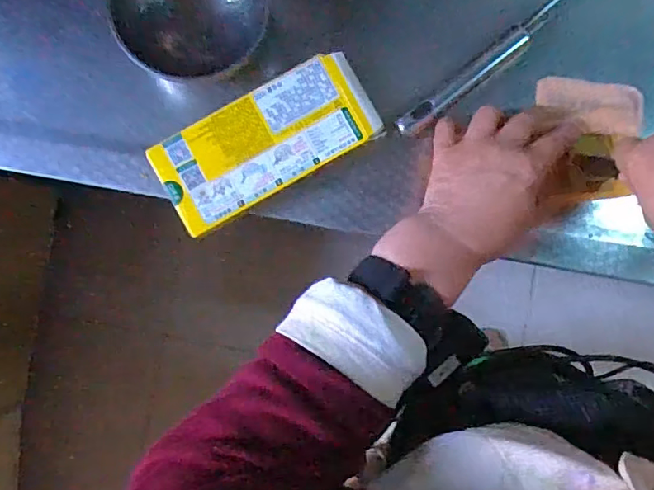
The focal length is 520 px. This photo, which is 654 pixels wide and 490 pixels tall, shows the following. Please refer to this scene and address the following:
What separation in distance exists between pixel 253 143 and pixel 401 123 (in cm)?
11.3

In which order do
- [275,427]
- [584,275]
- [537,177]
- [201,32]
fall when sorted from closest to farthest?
1. [275,427]
2. [537,177]
3. [201,32]
4. [584,275]

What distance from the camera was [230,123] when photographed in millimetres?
384

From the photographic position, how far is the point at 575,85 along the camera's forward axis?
40.5 cm

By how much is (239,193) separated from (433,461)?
221mm

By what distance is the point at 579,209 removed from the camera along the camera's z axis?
1.358 feet

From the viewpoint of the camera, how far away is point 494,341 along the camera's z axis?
0.428 m

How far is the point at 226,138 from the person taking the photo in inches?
15.09

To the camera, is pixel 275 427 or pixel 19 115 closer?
pixel 275 427

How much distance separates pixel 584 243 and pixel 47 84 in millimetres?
438

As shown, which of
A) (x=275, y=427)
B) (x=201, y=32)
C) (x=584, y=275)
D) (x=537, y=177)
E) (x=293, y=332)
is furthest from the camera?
(x=584, y=275)

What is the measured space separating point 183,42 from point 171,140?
2.75 inches

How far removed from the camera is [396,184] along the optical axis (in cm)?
41.2

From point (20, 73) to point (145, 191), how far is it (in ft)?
0.423

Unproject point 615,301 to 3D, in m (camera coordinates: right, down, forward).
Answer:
(0.228, 0.045, 0.412)

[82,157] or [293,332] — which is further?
[82,157]

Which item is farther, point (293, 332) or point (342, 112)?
point (342, 112)

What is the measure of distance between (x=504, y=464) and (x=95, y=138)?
0.364 meters

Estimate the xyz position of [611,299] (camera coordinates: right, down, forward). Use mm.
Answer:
(225, 43, 413)

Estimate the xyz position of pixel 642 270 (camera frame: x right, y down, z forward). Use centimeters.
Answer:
(24.3, 1.9, 40.2)

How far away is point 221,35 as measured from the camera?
15.03 inches

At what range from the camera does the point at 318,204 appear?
0.409 metres

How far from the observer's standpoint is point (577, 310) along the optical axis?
422mm
